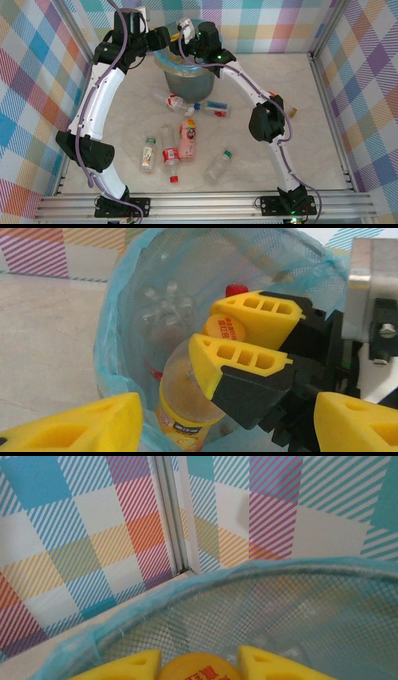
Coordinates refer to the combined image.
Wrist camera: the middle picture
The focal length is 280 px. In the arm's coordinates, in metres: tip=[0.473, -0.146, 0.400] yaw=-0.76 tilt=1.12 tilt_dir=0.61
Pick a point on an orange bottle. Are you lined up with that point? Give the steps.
Orange bottle: at (183, 404)
Going straight down, the gripper lands at: (168, 447)
Offset right in the picture: about 0.019 m
Offset up in the picture: about 0.038 m
Picture right, in the arm's axes = (cos(yaw), sin(yaw)) = (cos(-0.76), sin(-0.76)) = (0.725, -0.689)
Picture up, in the arm's axes = (-sin(yaw), cos(yaw)) = (0.689, 0.725)
Move = offset right * picture right + offset up * picture up = 0.019 * (0.725, -0.689) + 0.038 * (0.689, 0.725) = (0.040, 0.014) m
Goal = tip + move = (0.473, -0.146) + (0.040, 0.014) = (0.513, -0.132) m
Distance to move = sqrt(0.040^2 + 0.014^2) = 0.042 m
Lined up (within 0.02 m)? 0.042 >= 0.02, so no
